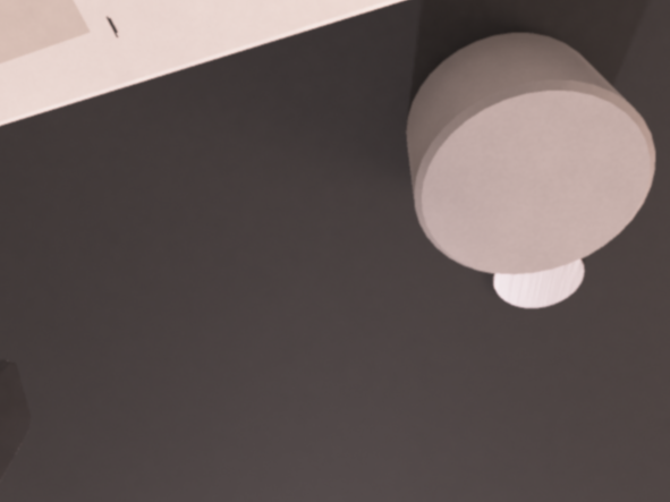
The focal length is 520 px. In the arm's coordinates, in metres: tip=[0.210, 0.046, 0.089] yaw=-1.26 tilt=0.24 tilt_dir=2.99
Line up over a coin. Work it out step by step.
Coin: pixel (540, 286)
Going straight down, the gripper lands at: (367, 183)
Offset right in the picture ≈ 0.048 m
Offset up in the picture ≈ -0.027 m
Picture right, in the arm's axes = (cos(yaw), sin(yaw)) = (cos(-1.26), sin(-1.26)) = (0.306, -0.952)
Picture up, in the arm's axes = (-sin(yaw), cos(yaw)) = (0.952, 0.306)
Move = offset right * picture right + offset up * picture up = 0.048 * (0.306, -0.952) + (-0.027) * (0.952, 0.306) = (-0.011, -0.054) m
Goal = tip + move = (0.210, 0.046) + (-0.011, -0.054) = (0.199, -0.008) m
Distance to move = sqrt((-0.011)^2 + (-0.054)^2) = 0.055 m
Lined up before moving (within 0.02 m)? 0.055 >= 0.02, so no
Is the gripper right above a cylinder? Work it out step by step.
Cylinder: pixel (524, 155)
Going straight down, the gripper lands at: (367, 183)
Offset right in the picture ≈ 0.025 m
Offset up in the picture ≈ 0.025 m
Picture right, in the arm's axes = (cos(yaw), sin(yaw)) = (cos(-1.26), sin(-1.26)) = (0.306, -0.952)
Picture up, in the arm's axes = (-sin(yaw), cos(yaw)) = (0.952, 0.306)
Move = offset right * picture right + offset up * picture up = 0.025 * (0.306, -0.952) + 0.025 * (0.952, 0.306) = (0.031, -0.016) m
Goal = tip + move = (0.210, 0.046) + (0.031, -0.016) = (0.241, 0.030) m
Distance to move = sqrt(0.031^2 + (-0.016)^2) = 0.035 m
Lined up (within 0.02 m)? 0.035 >= 0.02, so no
